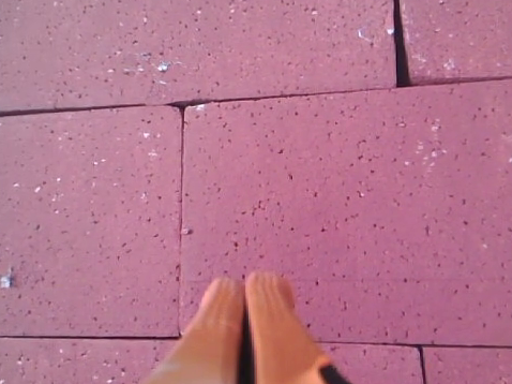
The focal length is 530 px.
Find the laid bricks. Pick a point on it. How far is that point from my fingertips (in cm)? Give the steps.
Where the fingertips would meet: pixel (248, 316), depth ≈ 12.0 cm
Laid bricks: pixel (284, 188), depth ≈ 26.1 cm
Forward = object depth - fingertip depth = 26.1 - 12.0 = 14.1 cm
Right of the fingertips ≈ 1.7 cm
Down from the fingertips ≈ -2.6 cm
Total distance = sqrt(forward^2 + right^2 + down^2) = sqrt(14.1^2 + 1.7^2 + (-2.6)^2) = 14.4 cm
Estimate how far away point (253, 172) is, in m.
0.266
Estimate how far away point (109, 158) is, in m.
0.285
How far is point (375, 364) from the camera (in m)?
0.236
